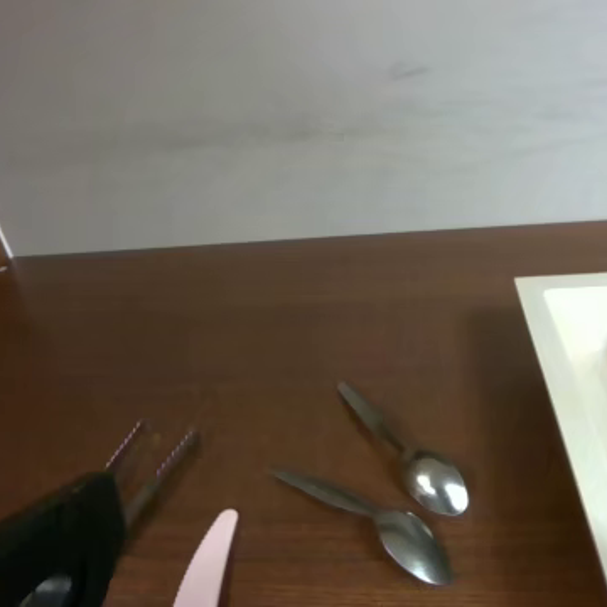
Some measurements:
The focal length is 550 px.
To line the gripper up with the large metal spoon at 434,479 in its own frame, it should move 2.7 cm to the right and 14.3 cm down.
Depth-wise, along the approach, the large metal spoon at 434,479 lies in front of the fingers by 15.4 cm.
